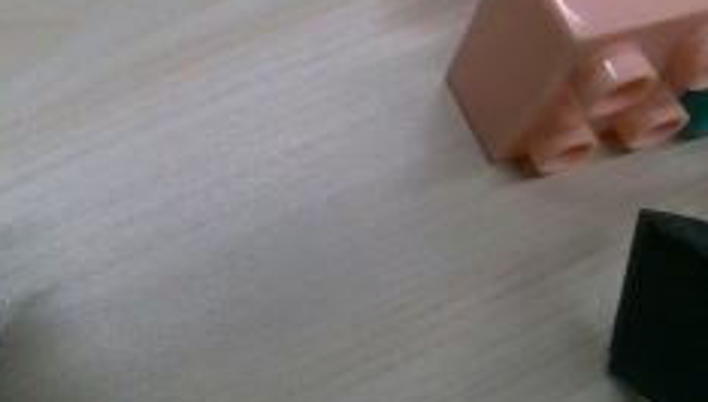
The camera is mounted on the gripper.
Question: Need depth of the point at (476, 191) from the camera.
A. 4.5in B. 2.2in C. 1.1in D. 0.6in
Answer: A

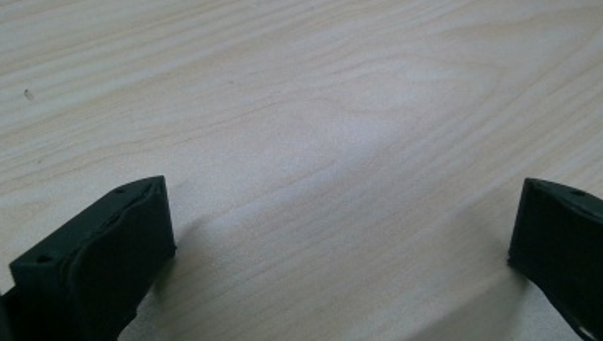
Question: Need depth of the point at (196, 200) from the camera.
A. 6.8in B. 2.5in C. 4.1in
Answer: C

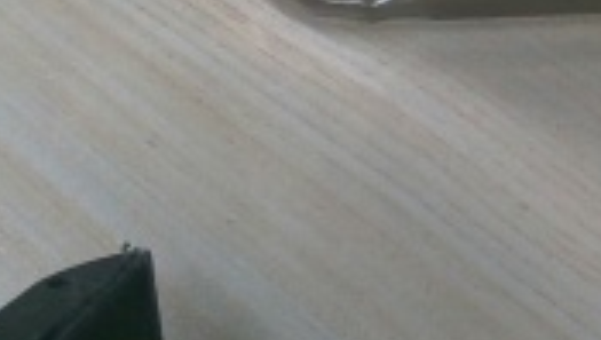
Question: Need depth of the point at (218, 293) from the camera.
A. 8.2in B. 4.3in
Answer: B

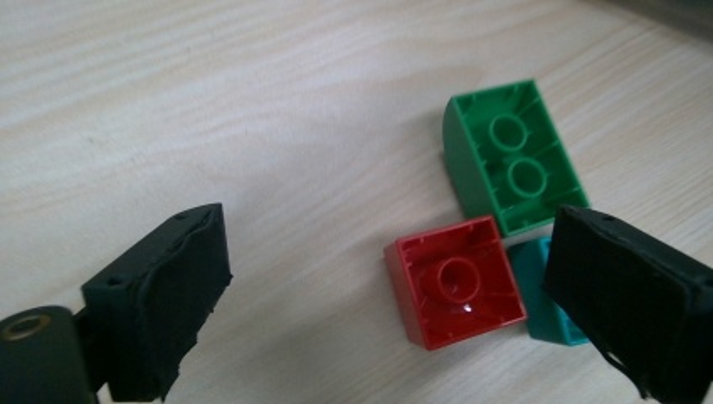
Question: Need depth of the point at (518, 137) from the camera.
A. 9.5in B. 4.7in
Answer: B

